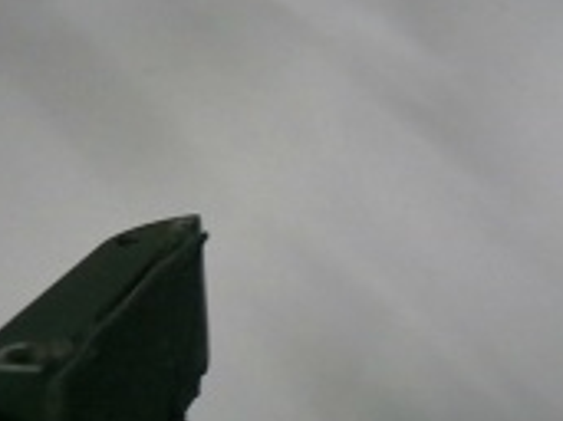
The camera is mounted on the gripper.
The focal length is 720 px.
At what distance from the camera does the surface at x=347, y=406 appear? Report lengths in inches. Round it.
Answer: 6 in or so.
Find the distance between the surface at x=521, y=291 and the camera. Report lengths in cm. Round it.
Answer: Maybe 15 cm.
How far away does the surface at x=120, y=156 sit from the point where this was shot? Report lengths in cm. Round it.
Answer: Around 20 cm.
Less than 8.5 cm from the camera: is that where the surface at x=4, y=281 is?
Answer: No
